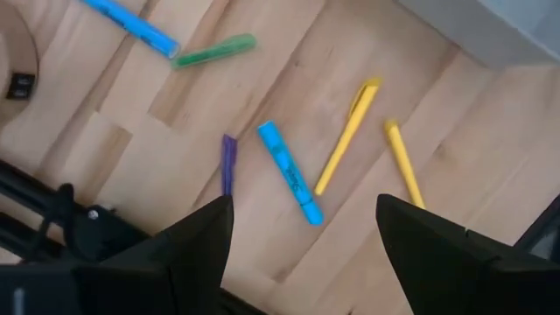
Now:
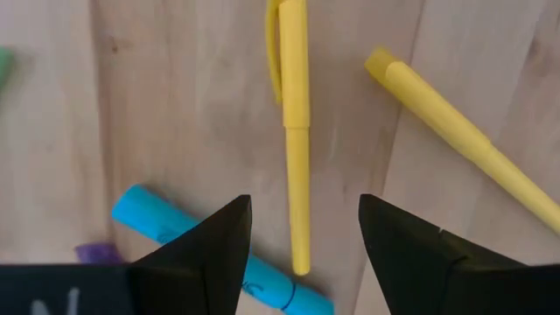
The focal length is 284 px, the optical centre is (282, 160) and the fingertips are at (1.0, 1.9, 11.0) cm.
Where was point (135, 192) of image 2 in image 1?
[272, 124]
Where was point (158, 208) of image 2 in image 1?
[279, 136]
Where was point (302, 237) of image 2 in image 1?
[326, 178]
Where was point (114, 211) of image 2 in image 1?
[261, 128]
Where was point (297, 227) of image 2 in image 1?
[329, 170]
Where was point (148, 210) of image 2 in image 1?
[275, 134]
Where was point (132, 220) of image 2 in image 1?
[267, 135]
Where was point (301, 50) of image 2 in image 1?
[367, 106]
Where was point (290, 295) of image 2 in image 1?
[309, 200]
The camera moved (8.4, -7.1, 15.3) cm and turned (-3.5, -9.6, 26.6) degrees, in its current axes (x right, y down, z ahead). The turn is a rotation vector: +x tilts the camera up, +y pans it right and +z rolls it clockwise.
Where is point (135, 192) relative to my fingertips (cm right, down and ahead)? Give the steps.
Same point in image 1: (272, 124)
Lens distortion: small
With the camera's turn undone = (272, 124) rotated by (3.5, 9.6, -26.6) degrees = (299, 104)
Shift in x = 299 - 135 = 164 px
Pixels from centre = 299 - 282 = 17 px
Depth = (focal length × move right - pixels from centre × move ahead) / shift = (284 × 8.4 - 17 × 15.3) / 164 = (2385.6 - 260.1) / 164 = 2125.5 / 164 = 13.0 cm
Right of the camera = (x - centre x) × depth / focal length = (135 - 282) × 13.0 / 284 = -6.7 cm
Down from the camera = (y - centre y) × depth / focal length = (192 - 160) × 13.0 / 284 = 1.5 cm
From the fingertips = (right, down, depth) - fingertips = (-6.7, 1.5, 13.0) - (1.0, 1.9, 11.0) = (-7.7, -0.4, 2.0) cm
Between the fingers? no
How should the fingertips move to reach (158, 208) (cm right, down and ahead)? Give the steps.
Same point in image 1: (279, 136)
Lens distortion: small
With the camera's turn undone = (279, 136) rotated by (3.5, 9.6, -26.6) degrees = (311, 112)
Shift in x = 311 - 158 = 153 px
Pixels from centre = 311 - 282 = 29 px
Depth = (focal length × move right - pixels from centre × move ahead) / shift = (284 × 8.4 - 29 × 15.3) / 153 = (2385.6 - 443.7) / 153 = 1941.9 / 153 = 12.7 cm
Right of the camera = (x - centre x) × depth / focal length = (158 - 282) × 12.7 / 284 = -5.5 cm
Down from the camera = (y - centre y) × depth / focal length = (208 - 160) × 12.7 / 284 = 2.1 cm
From the fingertips = (right, down, depth) - fingertips = (-5.5, 2.1, 12.7) - (1.0, 1.9, 11.0) = (-6.5, 0.2, 1.7) cm
Between the fingers? no
